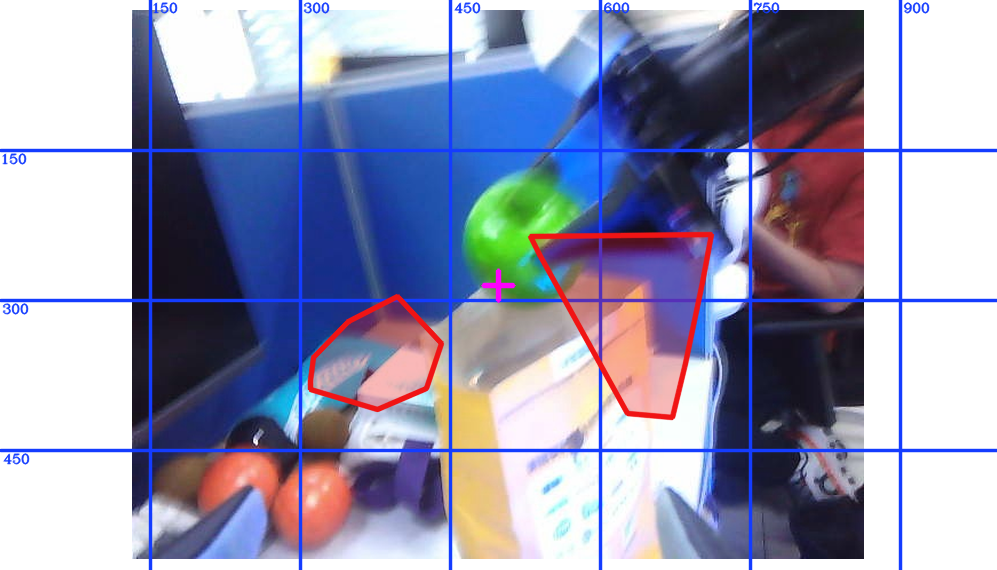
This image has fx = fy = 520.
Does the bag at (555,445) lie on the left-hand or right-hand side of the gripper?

Right, that's it.

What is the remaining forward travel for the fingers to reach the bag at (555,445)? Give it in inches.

It's 6.7 inches.

